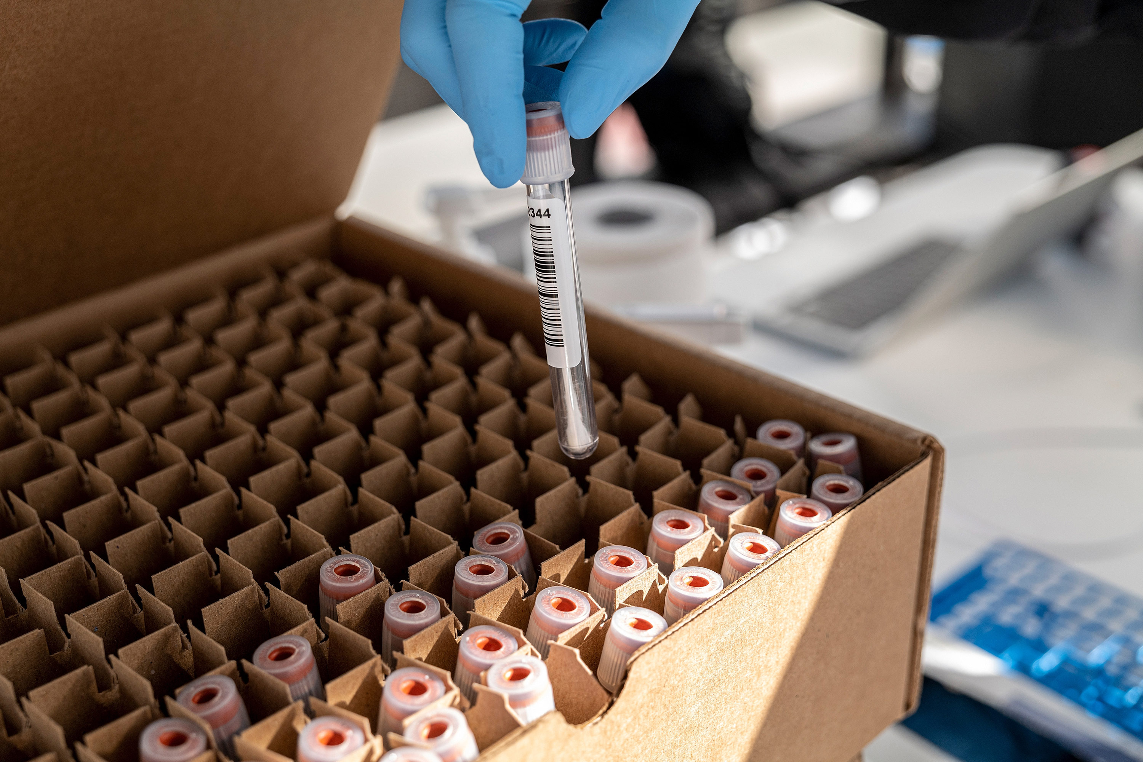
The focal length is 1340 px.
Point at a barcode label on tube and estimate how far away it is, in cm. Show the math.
Pixel: (554, 281)
Opposite edges: (544, 199), (566, 367)
Size in the image = sqrt((566 - 544)^2 + (367 - 199)^2) = 169 px
True size ≈ 5.2 cm
Distance from the camera = focal length * true size / size in the image = 1340 * 5.2 / 169 = 41.2 cm
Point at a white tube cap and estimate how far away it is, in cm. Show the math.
Pixel: (546, 145)
Opposite edges: (545, 101), (546, 183)
Size in the image = sqrt((546 - 545)^2 + (183 - 101)^2) = 82 px
True size ≈ 2.4 cm
Distance from the camera = focal length * true size / size in the image = 1340 * 2.4 / 82 = 39.2 cm
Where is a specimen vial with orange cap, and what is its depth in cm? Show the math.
Pixel: (558, 275)
Opposite edges: (541, 104), (578, 457)
Size in the image = sqrt((578 - 541)^2 + (457 - 104)^2) = 355 px
True size ≈ 10.8 cm
Distance from the camera = focal length * true size / size in the image = 1340 * 10.8 / 355 = 40.8 cm
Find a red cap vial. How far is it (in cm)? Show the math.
Pixel: (626, 642)
Opposite edges: (600, 683), (647, 609)
Size in the image = sqrt((647 - 600)^2 + (683 - 609)^2) = 88 px
True size ≈ 2.5 cm
Distance from the camera = focal length * true size / size in the image = 1340 * 2.5 / 88 = 38.1 cm
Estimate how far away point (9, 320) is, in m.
0.562
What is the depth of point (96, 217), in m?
0.560
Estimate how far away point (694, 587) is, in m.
0.396
